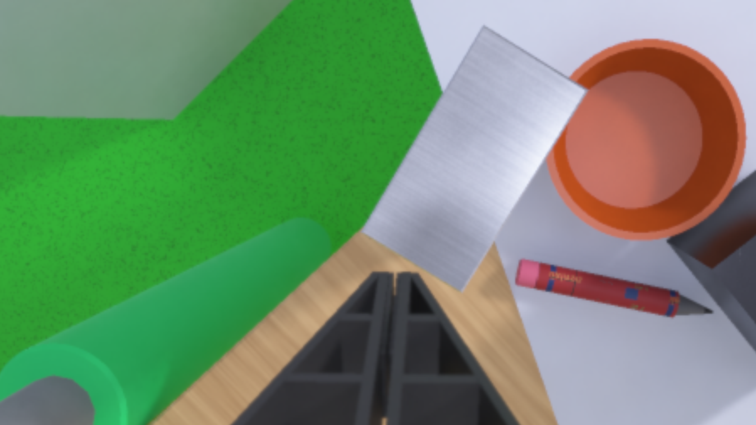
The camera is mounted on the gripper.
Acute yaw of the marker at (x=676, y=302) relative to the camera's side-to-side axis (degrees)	11
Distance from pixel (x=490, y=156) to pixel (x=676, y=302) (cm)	25.6
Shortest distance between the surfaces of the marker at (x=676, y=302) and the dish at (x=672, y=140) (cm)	3.5
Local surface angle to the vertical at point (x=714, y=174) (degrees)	18
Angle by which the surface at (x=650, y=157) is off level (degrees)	0
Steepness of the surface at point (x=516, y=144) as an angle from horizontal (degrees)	0
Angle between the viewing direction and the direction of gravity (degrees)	10
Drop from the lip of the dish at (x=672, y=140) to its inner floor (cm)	3.3
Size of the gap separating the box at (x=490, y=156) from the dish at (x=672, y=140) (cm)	0.4
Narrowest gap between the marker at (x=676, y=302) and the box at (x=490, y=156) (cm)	4.0
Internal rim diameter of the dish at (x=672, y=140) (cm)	10.4
